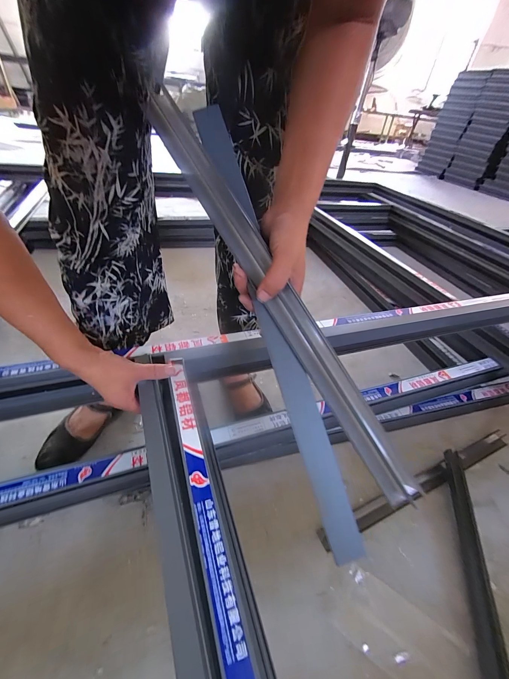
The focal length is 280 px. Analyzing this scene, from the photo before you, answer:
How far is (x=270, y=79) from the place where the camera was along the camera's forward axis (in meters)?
0.378

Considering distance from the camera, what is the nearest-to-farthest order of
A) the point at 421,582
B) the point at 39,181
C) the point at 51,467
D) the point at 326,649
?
the point at 326,649, the point at 421,582, the point at 51,467, the point at 39,181

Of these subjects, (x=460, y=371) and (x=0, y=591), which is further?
(x=460, y=371)

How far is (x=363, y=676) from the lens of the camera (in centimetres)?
39.7

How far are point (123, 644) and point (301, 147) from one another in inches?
27.31

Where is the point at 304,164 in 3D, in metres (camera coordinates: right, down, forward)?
(0.055, -0.194, 0.312)

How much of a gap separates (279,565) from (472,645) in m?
0.304

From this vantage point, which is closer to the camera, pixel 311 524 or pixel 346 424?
pixel 346 424

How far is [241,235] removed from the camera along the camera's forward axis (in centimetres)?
34.2

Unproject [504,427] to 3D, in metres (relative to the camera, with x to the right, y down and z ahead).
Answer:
(0.666, 0.235, 0.753)

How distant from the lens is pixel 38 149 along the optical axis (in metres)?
0.946

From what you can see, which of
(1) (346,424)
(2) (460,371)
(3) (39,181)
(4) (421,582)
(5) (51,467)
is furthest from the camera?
(3) (39,181)

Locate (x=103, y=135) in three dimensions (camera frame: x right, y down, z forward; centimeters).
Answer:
(-19.1, -25.8, 35.7)

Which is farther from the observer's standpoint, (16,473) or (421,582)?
(16,473)

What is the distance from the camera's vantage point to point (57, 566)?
0.455 m

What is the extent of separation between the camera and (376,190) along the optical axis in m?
1.923

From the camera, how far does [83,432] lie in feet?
1.921

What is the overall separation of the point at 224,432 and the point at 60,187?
44.4cm

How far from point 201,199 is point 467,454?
0.816 m

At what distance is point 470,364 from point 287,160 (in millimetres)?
750

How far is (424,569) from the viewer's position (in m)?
0.500

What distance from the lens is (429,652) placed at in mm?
418

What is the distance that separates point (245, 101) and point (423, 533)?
0.801 meters
